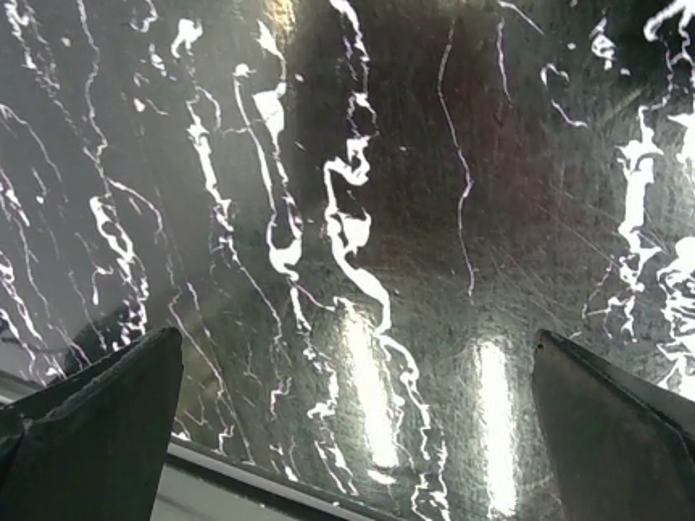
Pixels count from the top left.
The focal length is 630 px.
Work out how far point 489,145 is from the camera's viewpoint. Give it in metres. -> roughly 0.223 metres
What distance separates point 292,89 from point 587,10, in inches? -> roughly 4.6 inches
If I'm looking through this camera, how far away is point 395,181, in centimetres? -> roughly 25.1 centimetres
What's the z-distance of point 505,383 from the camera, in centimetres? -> roughly 27.8 centimetres
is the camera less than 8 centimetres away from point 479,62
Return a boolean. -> false
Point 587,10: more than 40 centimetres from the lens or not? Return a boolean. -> false
